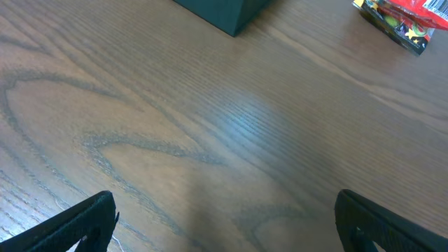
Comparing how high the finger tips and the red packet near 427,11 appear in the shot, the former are lower.
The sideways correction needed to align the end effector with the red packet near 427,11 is 27.3 centimetres to the right.
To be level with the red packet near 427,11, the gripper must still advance 26.8 centimetres.
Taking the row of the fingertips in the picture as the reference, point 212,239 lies below it.
